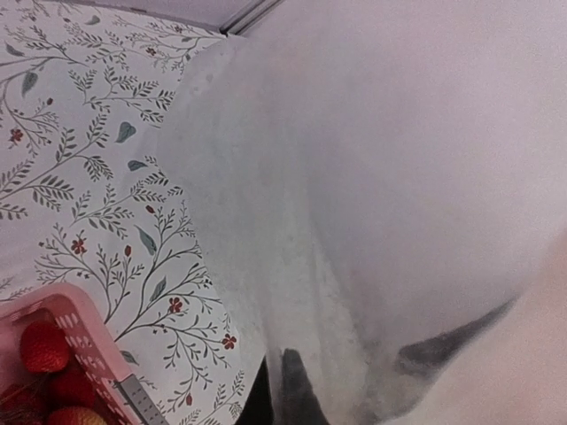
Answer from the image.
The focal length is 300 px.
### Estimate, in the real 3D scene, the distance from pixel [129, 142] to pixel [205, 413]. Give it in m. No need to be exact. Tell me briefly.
Straight line: 0.29m.

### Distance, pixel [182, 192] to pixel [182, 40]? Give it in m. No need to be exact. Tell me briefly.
It's about 0.26m.

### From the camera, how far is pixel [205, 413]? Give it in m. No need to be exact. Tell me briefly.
It's about 0.24m away.

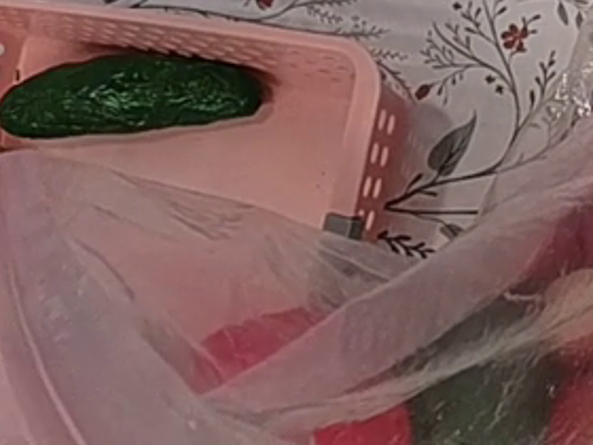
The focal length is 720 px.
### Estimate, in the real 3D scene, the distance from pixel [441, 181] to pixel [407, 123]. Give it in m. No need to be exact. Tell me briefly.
Straight line: 0.03m.

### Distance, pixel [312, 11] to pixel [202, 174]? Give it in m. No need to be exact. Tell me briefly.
It's about 0.10m.

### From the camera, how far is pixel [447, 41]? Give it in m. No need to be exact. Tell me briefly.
It's about 0.33m away.

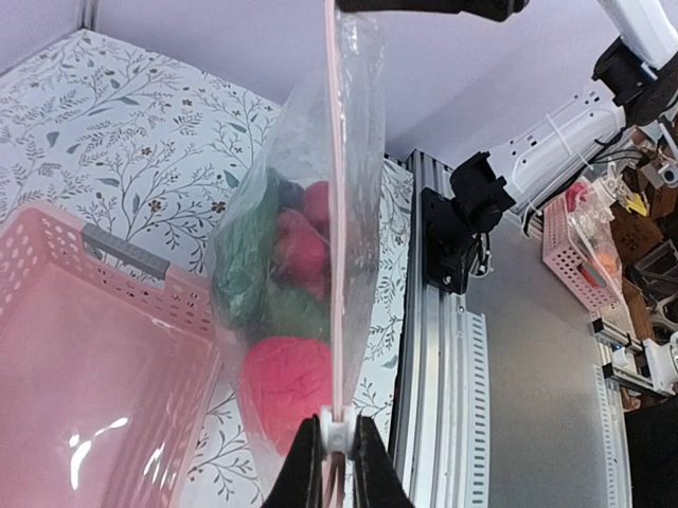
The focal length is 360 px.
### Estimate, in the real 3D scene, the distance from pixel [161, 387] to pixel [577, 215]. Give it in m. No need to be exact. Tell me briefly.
Straight line: 0.71m.

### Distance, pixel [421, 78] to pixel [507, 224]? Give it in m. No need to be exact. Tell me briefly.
It's about 0.34m.

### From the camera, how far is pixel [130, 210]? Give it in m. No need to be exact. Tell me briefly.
It's about 0.35m away.

